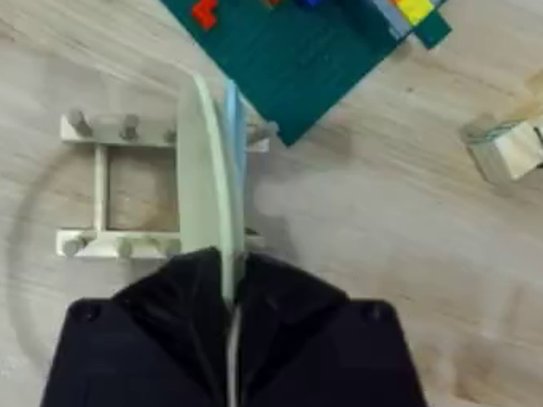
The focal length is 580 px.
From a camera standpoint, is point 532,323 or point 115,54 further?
point 532,323

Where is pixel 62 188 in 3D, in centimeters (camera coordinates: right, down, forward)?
(-12.8, -0.9, 34.8)

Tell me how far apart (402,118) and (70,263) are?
9.31 inches

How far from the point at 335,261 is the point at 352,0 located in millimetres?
171

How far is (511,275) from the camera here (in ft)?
1.385

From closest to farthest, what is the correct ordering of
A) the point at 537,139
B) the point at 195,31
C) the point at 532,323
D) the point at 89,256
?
the point at 89,256
the point at 195,31
the point at 537,139
the point at 532,323

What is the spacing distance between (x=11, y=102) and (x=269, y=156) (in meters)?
0.162

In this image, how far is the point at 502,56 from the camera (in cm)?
42.2

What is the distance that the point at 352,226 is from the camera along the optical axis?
15.49 inches

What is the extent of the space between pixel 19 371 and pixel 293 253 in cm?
18.6

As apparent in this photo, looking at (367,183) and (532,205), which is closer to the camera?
(367,183)

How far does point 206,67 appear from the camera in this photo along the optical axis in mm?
371

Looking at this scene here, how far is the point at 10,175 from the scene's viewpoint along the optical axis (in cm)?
34.0

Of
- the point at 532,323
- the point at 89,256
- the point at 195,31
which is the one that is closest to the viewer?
the point at 89,256

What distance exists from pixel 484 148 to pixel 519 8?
0.354 feet

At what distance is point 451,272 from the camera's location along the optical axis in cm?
41.1

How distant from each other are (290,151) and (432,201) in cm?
10.5

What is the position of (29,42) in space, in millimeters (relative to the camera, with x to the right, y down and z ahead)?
(-146, -98, 344)

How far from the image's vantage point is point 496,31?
421 millimetres

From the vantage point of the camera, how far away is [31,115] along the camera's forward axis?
13.53 inches

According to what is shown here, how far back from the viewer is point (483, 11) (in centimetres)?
41.9

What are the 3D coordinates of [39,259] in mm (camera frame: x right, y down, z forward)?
(-141, 34, 344)

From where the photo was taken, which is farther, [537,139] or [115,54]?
[537,139]
